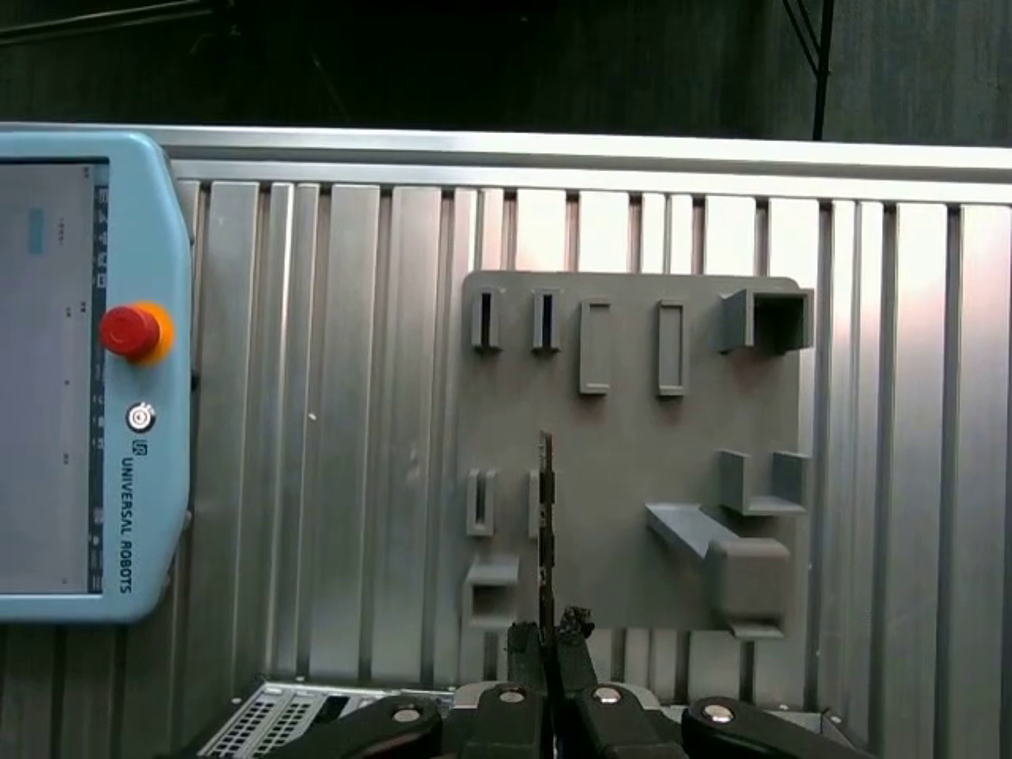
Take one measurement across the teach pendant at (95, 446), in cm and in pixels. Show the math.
Physical size: about 28.9 cm
Endpoints: (95, 132), (95, 620)
Size in pixels = 620 - 132 = 488 px
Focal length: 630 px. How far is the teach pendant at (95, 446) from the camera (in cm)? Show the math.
Distance = focal length * physical size / size in pixels = 630 * 28.9 / 488 = 37.3 cm
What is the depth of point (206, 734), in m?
0.318
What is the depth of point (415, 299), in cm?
39.5
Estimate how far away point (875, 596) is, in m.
0.383
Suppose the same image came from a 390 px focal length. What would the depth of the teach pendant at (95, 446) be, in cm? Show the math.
Distance = focal length * physical size / size in pixels = 390 * 28.9 / 488 = 23.1 cm
